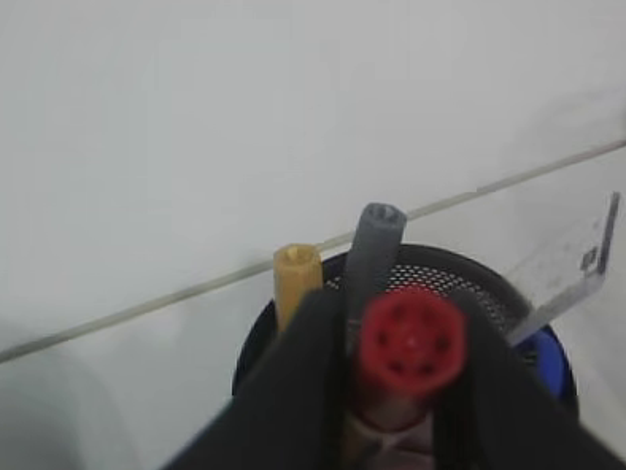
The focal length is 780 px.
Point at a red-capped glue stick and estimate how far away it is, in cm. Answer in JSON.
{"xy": [409, 340], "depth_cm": 9.2}
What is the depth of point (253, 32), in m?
0.43
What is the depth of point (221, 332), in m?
0.31
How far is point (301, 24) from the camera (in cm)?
43.2
